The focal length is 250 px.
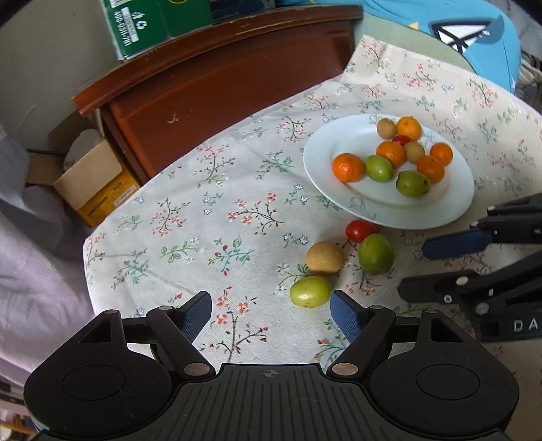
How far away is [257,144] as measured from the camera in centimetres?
31.9

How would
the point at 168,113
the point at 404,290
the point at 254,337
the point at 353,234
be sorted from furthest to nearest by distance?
1. the point at 168,113
2. the point at 353,234
3. the point at 254,337
4. the point at 404,290

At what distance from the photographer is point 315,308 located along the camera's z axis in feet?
0.61

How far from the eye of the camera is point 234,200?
0.27m

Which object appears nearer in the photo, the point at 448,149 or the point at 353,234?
the point at 353,234

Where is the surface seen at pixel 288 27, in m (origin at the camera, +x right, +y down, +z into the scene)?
(0.025, -0.303, 0.279)

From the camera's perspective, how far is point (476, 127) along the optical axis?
11.09 inches

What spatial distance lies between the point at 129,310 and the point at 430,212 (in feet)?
0.99

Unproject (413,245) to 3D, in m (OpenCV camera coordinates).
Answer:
(0.126, 0.010, 0.200)

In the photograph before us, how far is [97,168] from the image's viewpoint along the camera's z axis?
1.133 feet

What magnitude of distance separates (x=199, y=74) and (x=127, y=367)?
31.8 centimetres

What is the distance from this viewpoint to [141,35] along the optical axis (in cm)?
18.2

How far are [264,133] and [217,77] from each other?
10.0 cm

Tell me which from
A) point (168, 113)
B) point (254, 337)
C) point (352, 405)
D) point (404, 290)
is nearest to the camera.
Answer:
point (352, 405)

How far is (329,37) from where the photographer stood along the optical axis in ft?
1.09

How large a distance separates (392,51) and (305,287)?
44.5 cm

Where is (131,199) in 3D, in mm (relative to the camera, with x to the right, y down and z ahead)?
(-187, -46, 301)

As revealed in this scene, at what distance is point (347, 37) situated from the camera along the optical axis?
0.35m

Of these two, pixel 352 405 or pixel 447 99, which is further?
pixel 447 99

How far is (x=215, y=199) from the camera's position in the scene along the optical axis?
0.914 feet

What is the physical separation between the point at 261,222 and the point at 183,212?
0.10m

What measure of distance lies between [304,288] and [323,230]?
6.8 centimetres

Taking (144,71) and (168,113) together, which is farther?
(168,113)
